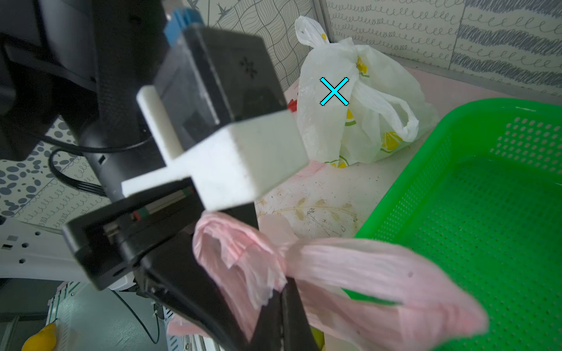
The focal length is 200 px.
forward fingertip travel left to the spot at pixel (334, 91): 27.6 centimeters
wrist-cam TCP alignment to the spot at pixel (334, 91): right: 8.8 centimeters, then up: 5.5 centimeters
